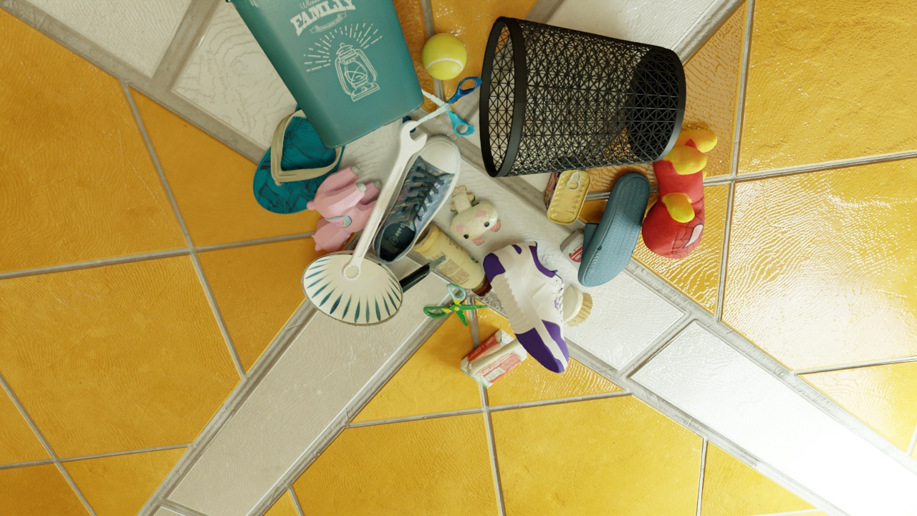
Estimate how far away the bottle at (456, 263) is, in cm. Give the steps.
Edges: (420, 234), (488, 291)
Actual size parallel to the image plane ≈ 15.5 cm
Size in pixels = √((488 − 420)² + (291 − 234)²) = 89 px
Focal length ≈ 660 px
Depth = focal length × actual size ÷ size in pixels = 660 × 15.5 ÷ 89 = 114.9 cm
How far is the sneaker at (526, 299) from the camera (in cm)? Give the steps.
Edges: (505, 246), (564, 370)
Actual size parallel to the image plane ≈ 24.2 cm
Size in pixels = √((564 − 505)² + (370 − 246)²) = 137 px
Depth = focal length × actual size ÷ size in pixels = 660 × 24.2 ÷ 137 = 116.6 cm
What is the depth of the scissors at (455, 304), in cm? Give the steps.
Edges: (431, 317), (462, 288)
Actual size parallel to the image plane ≈ 8.1 cm
Size in pixels = √((462 − 431)² + (317 − 288)²) = 42 px
Depth = focal length × actual size ÷ size in pixels = 660 × 8.1 ÷ 42 = 127.3 cm
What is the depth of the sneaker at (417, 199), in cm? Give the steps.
Edges: (451, 139), (384, 262)
Actual size parallel to the image plane ≈ 22.7 cm
Size in pixels = √((451 − 384)² + (262 − 139)²) = 140 px
Depth = focal length × actual size ÷ size in pixels = 660 × 22.7 ÷ 140 = 107.0 cm
